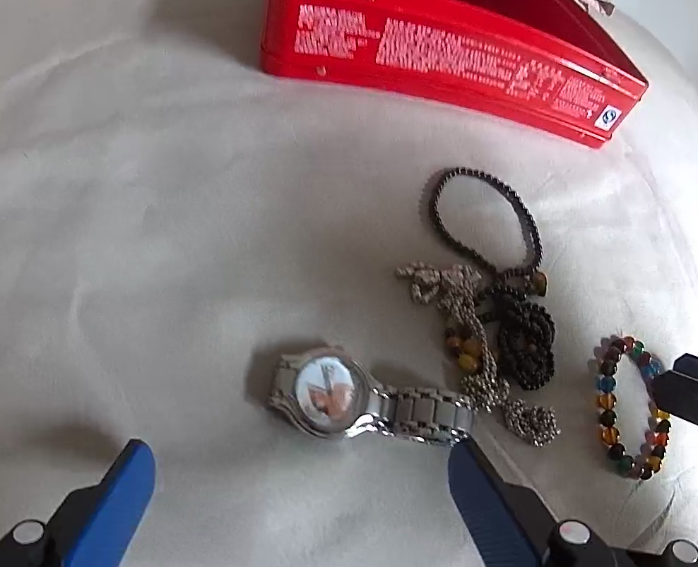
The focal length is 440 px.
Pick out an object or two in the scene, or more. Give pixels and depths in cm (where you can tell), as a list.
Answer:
- silver watch (335, 397): 13.8 cm
- multicoloured bead bracelet (628, 407)

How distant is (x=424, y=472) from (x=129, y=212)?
0.150 meters

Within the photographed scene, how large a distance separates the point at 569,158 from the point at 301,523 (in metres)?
0.261

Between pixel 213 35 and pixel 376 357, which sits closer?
pixel 376 357

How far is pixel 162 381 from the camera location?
0.131 metres

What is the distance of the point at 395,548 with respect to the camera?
12.2cm

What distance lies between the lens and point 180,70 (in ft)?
0.688

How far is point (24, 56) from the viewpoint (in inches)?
7.93

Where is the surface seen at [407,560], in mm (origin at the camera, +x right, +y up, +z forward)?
(21, -89, 120)

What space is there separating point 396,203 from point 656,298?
0.170 metres

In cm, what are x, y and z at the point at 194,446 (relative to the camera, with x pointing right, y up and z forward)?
(-4.8, -5.1, 12.3)

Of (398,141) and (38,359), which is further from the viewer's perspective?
(398,141)

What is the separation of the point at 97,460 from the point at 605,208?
292mm

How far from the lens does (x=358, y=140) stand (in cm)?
20.6

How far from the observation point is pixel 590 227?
0.223m

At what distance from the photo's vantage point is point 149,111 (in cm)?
18.9

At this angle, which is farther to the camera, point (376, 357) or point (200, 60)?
point (200, 60)

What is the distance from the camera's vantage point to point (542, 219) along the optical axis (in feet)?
0.697
